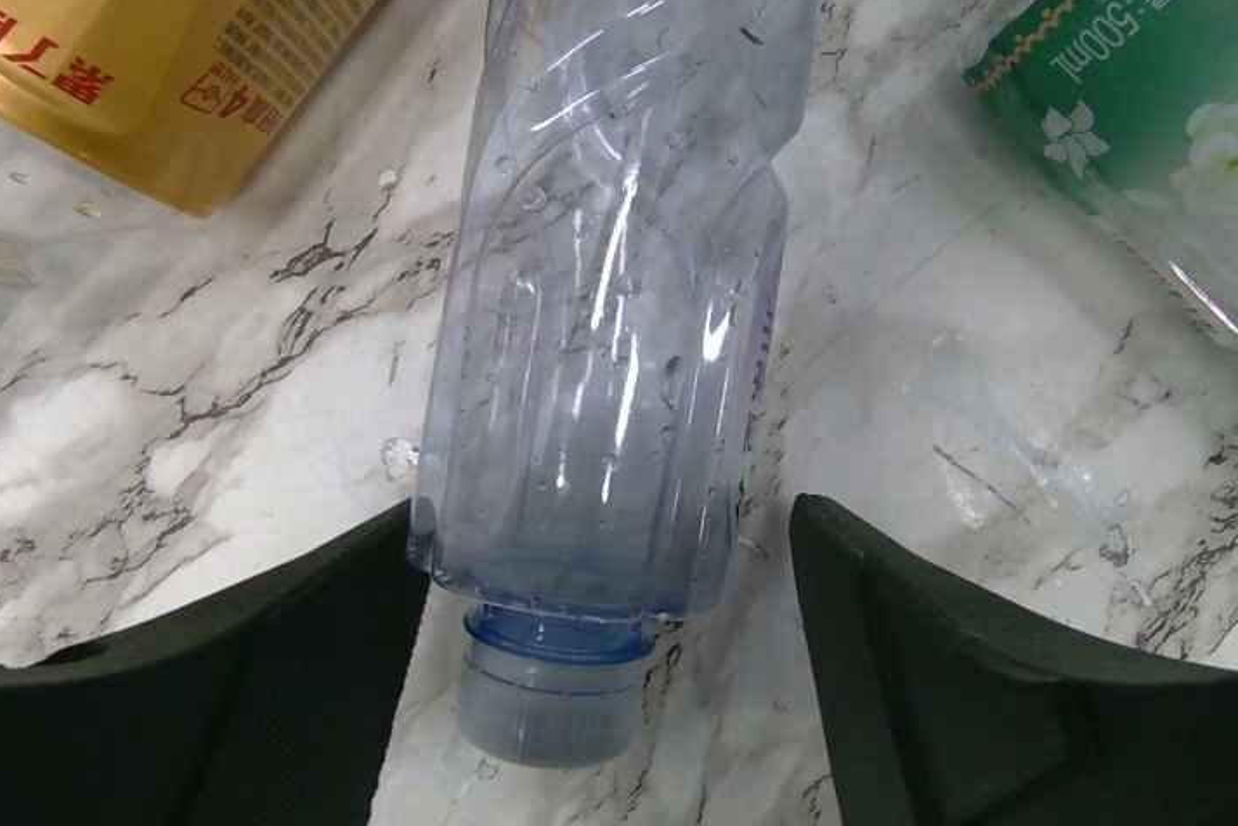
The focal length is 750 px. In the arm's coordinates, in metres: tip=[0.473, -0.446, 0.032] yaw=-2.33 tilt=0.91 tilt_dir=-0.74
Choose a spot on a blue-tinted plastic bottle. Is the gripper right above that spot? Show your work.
Blue-tinted plastic bottle: at (612, 280)
Spot straight below the gripper: (612, 512)
Error right in the image ~ 0.002 m
Error up in the image ~ 0.037 m
Image right, in the arm's axes = (cos(yaw), sin(yaw)) = (cos(-2.33), sin(-2.33)) = (-0.688, -0.725)
Image up, in the arm's axes = (-sin(yaw), cos(yaw)) = (0.725, -0.688)
Move = error right * image right + error up * image up = 0.002 * (-0.688, -0.725) + 0.037 * (0.725, -0.688) = (0.025, -0.027) m
Target = tip + move = (0.473, -0.446) + (0.025, -0.027) = (0.498, -0.473) m
Length of the move = sqrt(0.025**2 + (-0.027)**2) = 0.037 m
Lined up (within 0.02 m)? 0.037 >= 0.02, so no
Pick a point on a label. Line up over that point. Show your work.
Label: at (158, 80)
Spot straight below the gripper: (612, 512)
Error right in the image ~ -0.069 m
Error up in the image ~ 0.070 m
Image right, in the arm's axes = (cos(yaw), sin(yaw)) = (cos(-2.33), sin(-2.33)) = (-0.688, -0.725)
Image up, in the arm's axes = (-sin(yaw), cos(yaw)) = (0.725, -0.688)
Move = error right * image right + error up * image up = -0.069 * (-0.688, -0.725) + 0.070 * (0.725, -0.688) = (0.098, 0.002) m
Target = tip + move = (0.473, -0.446) + (0.098, 0.002) = (0.571, -0.444) m
Length of the move = sqrt(0.098**2 + 0.002**2) = 0.098 m
Lined up already (within 0.02 m)? 0.098 >= 0.02, so no
